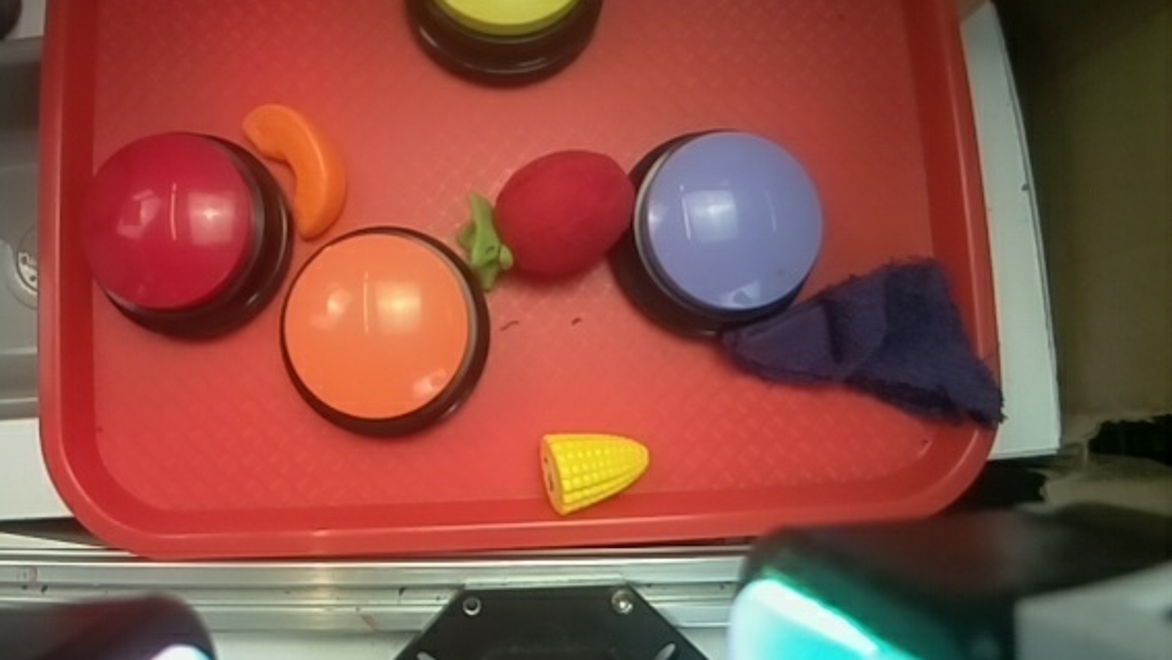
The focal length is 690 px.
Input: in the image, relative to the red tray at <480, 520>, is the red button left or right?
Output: left
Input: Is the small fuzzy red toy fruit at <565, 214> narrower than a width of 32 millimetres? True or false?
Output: False
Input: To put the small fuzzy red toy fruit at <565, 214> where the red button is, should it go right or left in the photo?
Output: left
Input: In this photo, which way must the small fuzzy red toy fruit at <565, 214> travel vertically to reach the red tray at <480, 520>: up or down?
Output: down
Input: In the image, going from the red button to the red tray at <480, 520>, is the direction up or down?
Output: down
